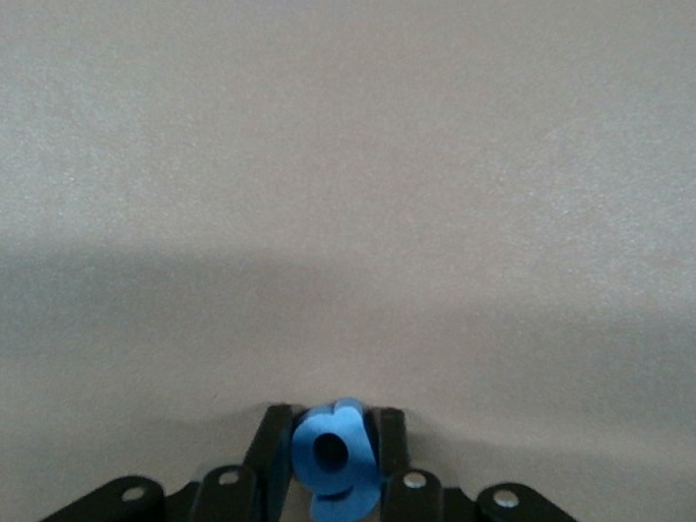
does the brown table located at x=364, y=126 sit further than 0.09 m away from the lens -> Yes
distance camera the spot at x=172, y=74 -> About 0.158 m
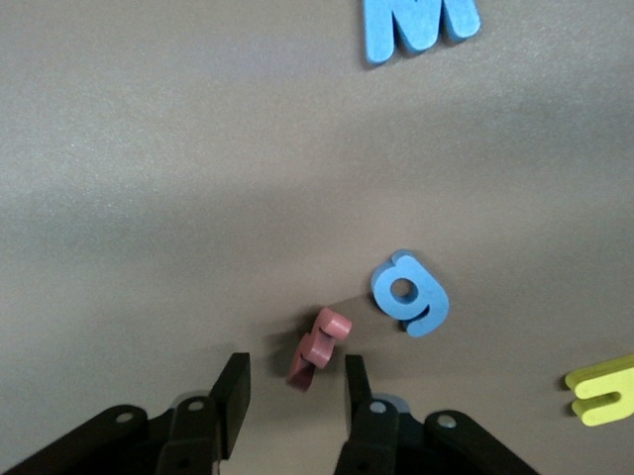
does the yellow letter located at x=605, y=387 sit further than 0.3 m away from the lens -> No
distance camera the spot at x=148, y=371 -> About 0.173 m
